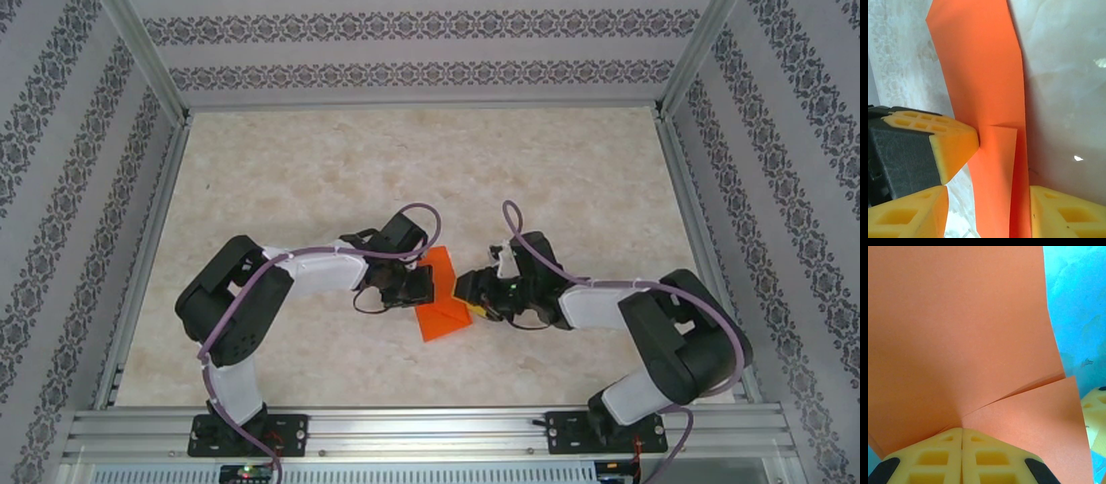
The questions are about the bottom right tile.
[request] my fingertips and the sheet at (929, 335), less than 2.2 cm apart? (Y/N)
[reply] N
